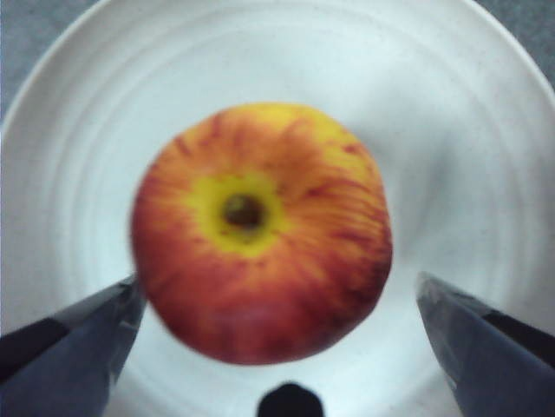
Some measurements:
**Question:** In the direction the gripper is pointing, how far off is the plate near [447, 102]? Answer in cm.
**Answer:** 4.8 cm ahead.

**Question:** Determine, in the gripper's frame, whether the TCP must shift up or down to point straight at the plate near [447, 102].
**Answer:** In the gripper's own frame, the vertical direction toward the plate near [447, 102] is up.

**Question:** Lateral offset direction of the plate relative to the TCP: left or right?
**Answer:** It's right for the plate.

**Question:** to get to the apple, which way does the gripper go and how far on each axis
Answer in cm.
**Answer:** That's 0.6 cm left, 3.1 cm up and 2.7 cm back.

